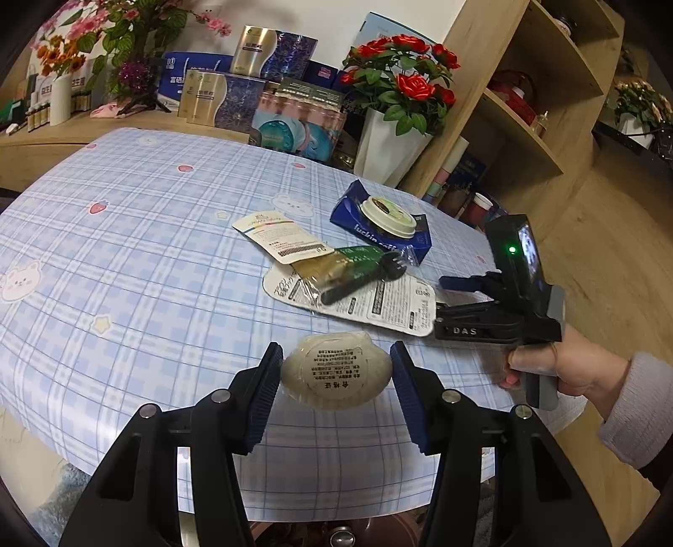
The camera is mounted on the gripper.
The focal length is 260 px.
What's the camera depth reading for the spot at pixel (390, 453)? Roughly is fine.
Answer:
Looks like 166 millimetres.
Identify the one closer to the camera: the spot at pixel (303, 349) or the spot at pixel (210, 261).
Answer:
It's the spot at pixel (303, 349).
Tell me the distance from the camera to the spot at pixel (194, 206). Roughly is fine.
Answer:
I'd say 281 millimetres.
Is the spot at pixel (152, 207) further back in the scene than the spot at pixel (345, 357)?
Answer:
yes
